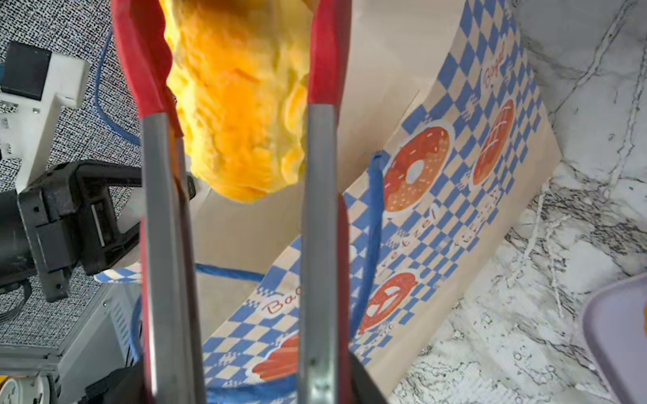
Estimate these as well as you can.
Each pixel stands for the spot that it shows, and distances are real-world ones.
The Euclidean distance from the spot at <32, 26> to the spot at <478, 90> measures 0.509 metres.
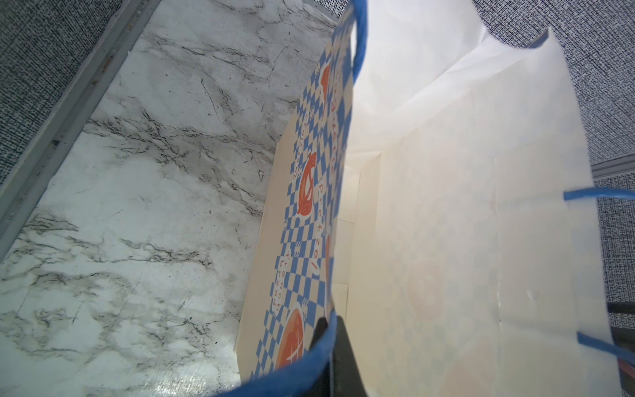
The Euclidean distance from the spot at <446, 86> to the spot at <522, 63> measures 0.043 metres.
